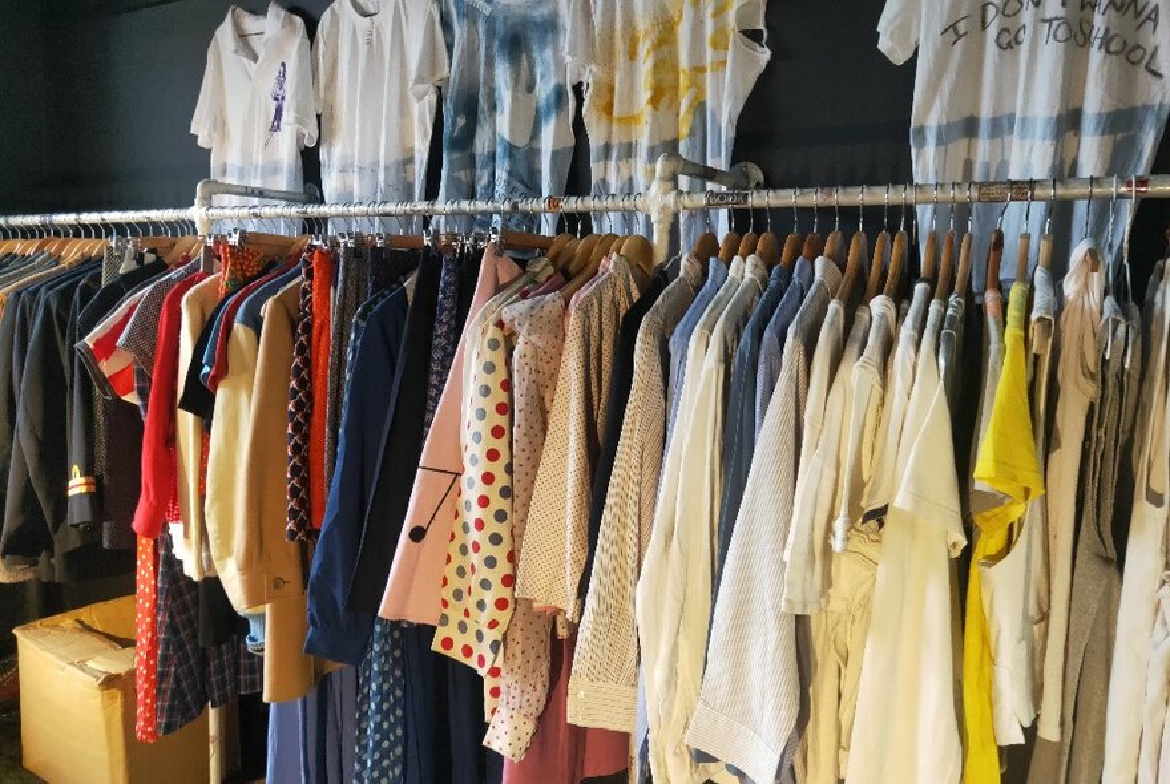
1. How far does the camera sit from the black garment near (x=399, y=444)?
203 centimetres
2. Which is farther from the spot the photo was taken from, the surface at (x=204, y=489) or the pink garment near (x=439, y=479)?
the surface at (x=204, y=489)
3. Say the depth of the red garment near (x=319, y=382).
218 centimetres
4. How far does the camera sit from the surface at (x=1105, y=411)?
163 centimetres
5. What's the z-distance of the surface at (x=684, y=606) from the camera?
178 centimetres
6. What's the depth to the surface at (x=916, y=647)?
163 centimetres
